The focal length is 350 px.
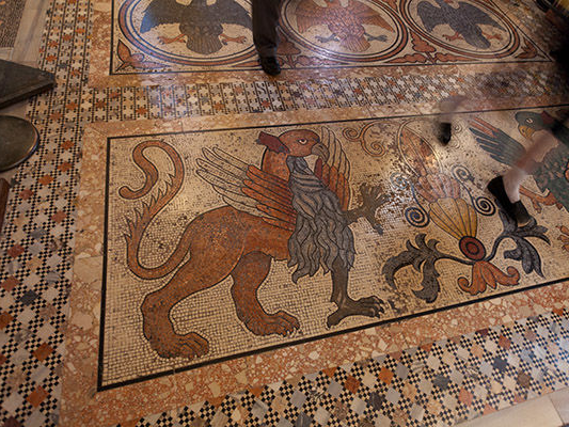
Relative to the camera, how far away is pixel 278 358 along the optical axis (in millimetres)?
1126

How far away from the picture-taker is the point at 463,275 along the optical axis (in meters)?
1.38

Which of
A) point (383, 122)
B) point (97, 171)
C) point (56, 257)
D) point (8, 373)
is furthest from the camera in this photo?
point (383, 122)

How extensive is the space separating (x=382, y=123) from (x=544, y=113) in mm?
1031

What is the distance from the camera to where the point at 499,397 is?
3.73ft

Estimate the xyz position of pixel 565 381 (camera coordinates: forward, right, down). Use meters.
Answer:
(1.19, 0.97, 0.58)

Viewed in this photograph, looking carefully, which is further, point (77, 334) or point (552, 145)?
point (552, 145)

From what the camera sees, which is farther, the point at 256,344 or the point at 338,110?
the point at 338,110

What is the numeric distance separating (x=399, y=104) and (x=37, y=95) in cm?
181

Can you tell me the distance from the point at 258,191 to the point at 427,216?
74cm

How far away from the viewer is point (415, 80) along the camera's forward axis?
2.04m

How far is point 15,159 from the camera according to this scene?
139cm

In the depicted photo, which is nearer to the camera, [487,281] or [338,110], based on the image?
[487,281]

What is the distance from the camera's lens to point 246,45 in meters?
2.02

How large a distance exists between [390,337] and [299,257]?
42 centimetres

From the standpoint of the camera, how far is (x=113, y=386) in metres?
1.01

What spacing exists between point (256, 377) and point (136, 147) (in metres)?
1.07

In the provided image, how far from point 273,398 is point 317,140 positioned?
3.68ft

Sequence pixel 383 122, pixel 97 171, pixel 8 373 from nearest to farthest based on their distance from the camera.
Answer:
pixel 8 373
pixel 97 171
pixel 383 122

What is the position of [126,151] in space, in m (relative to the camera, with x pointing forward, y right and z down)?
(1.49, -0.68, -0.27)

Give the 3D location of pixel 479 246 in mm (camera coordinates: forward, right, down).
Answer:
(1460, 823, 137)

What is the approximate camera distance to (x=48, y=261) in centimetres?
120

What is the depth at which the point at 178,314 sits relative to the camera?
115 centimetres
